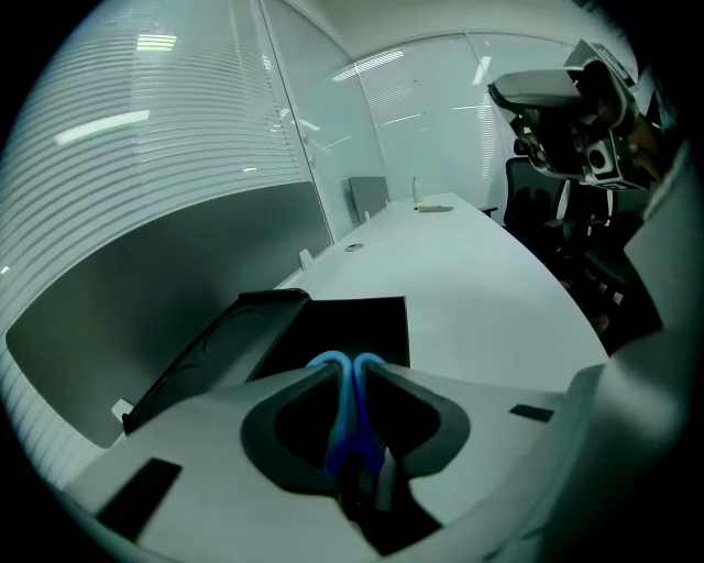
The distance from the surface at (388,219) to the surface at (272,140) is 0.59m.
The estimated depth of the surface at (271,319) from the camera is 0.17m.
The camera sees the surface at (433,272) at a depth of 0.29m.
